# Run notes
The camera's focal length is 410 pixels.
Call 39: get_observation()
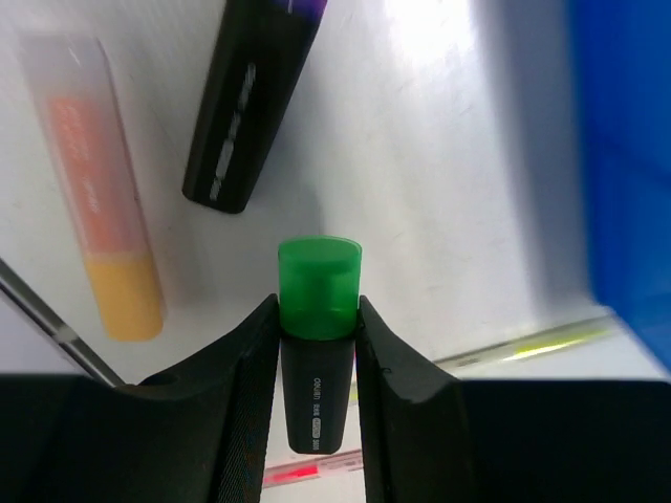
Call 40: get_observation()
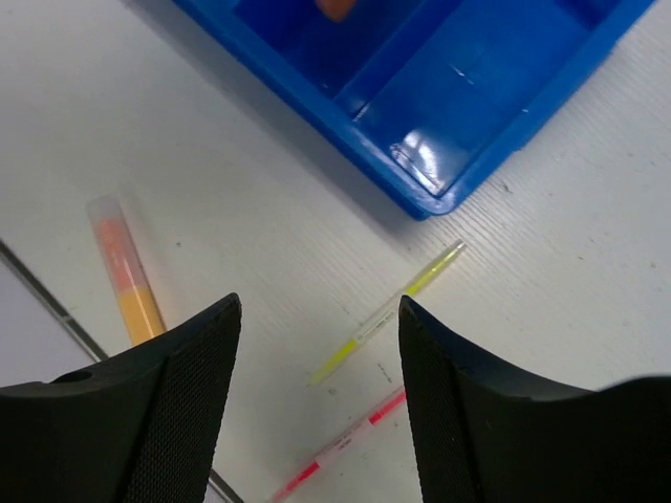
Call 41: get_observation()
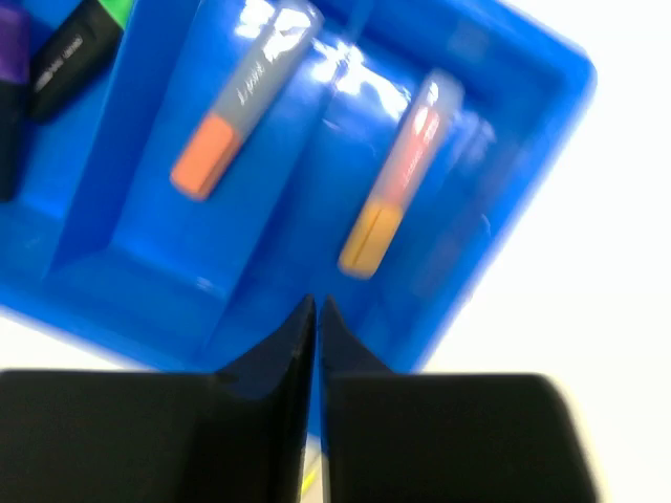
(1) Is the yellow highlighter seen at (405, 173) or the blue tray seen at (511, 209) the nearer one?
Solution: blue tray
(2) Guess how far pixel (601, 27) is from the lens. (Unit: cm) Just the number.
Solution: 21.8
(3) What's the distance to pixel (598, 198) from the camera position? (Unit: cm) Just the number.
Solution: 24.6
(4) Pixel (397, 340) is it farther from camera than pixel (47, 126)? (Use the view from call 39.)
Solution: no
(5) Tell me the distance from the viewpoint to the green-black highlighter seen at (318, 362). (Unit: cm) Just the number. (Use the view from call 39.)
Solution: 14.0
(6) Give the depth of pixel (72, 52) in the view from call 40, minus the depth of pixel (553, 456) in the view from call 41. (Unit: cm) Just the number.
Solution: 28.5
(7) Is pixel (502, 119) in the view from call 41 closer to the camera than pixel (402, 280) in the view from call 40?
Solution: yes
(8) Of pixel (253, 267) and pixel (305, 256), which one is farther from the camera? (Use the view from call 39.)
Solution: pixel (253, 267)
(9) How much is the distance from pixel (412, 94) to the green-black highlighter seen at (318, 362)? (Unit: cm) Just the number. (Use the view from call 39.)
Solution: 9.8
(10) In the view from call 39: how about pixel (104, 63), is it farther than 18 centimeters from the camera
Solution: no
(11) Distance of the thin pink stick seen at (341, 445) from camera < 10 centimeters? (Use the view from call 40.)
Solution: no
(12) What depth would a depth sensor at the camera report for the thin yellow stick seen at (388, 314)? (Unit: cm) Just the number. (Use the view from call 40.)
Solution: 29.0
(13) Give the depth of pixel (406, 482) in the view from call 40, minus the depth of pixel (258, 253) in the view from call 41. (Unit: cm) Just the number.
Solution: 3.9
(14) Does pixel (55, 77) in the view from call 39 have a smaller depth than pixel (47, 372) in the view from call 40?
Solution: yes
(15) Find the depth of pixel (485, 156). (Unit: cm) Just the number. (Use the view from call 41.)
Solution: 20.0
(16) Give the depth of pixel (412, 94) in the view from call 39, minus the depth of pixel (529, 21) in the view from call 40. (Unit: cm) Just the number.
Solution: -13.5
